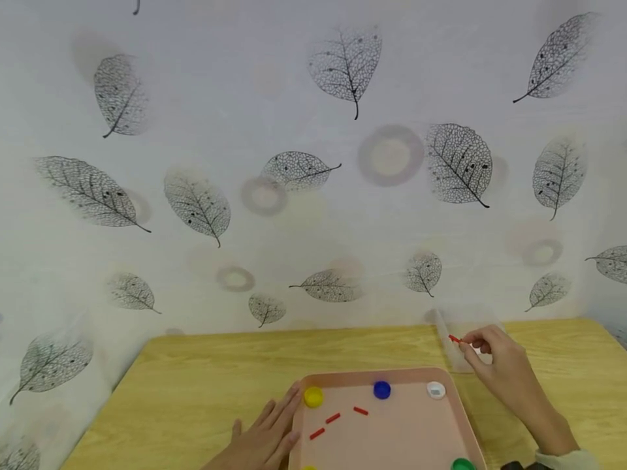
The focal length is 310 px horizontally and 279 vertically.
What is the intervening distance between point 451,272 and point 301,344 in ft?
1.17

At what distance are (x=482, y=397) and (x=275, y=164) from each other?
550 millimetres

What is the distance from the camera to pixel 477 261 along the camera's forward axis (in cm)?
56.5

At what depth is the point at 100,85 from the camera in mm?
425

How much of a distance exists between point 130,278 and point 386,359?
0.54 m

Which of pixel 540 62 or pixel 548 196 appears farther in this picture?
pixel 548 196

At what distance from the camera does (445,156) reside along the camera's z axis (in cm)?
45.3

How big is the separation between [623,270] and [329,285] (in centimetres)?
58.1

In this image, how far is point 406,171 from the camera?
0.47 meters

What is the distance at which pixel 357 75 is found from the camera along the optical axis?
1.302ft

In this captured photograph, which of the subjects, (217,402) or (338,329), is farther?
(338,329)

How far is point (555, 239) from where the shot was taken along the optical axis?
20.67 inches

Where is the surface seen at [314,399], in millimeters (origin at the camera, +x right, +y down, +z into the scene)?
(3, 322, 545)

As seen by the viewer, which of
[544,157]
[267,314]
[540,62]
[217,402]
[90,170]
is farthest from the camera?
[267,314]

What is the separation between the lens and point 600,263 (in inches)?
22.34

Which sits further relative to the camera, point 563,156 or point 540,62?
point 563,156

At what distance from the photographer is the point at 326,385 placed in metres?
0.56

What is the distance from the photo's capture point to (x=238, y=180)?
486 millimetres

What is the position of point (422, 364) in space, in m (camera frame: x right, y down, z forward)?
(0.211, 0.277, 0.579)

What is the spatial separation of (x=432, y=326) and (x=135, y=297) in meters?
0.63

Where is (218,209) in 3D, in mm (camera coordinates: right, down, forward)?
(-154, -46, 519)

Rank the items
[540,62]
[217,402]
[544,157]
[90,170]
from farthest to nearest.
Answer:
[217,402]
[90,170]
[544,157]
[540,62]

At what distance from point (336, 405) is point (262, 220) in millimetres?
376
